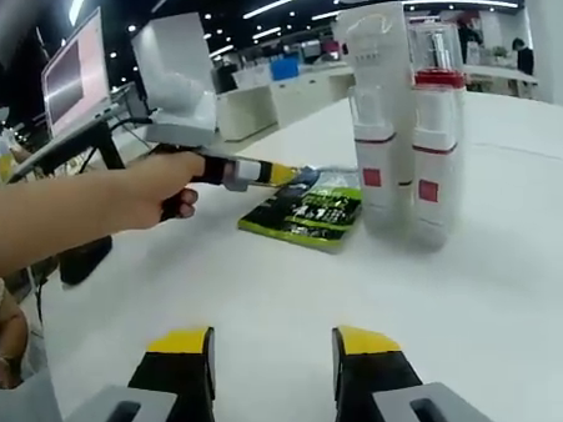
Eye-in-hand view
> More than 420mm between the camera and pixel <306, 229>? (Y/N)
N
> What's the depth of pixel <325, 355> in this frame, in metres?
Looks like 0.139m.
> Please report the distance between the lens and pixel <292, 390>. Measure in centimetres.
Close to 12.4cm.
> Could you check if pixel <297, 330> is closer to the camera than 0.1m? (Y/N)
N
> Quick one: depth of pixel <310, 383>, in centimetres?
Looks like 12.5cm.
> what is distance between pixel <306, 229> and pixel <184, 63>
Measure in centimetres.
Just about 464.8cm.
